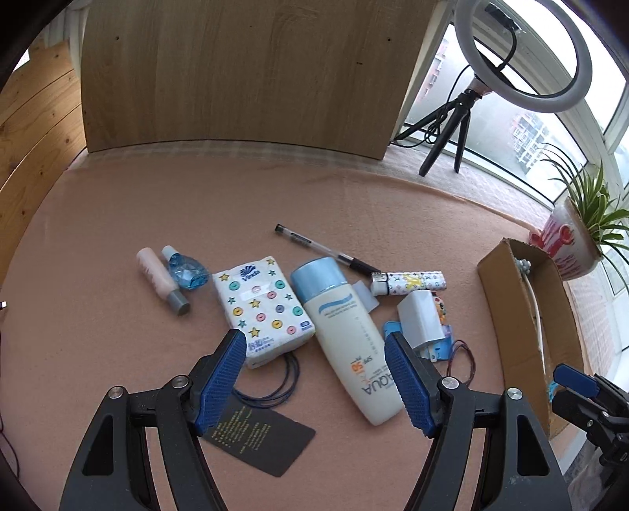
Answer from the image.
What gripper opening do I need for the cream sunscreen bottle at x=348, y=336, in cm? 4.4 centimeters
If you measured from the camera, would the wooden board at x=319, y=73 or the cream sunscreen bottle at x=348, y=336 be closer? the cream sunscreen bottle
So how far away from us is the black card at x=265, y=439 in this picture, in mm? 142 millimeters
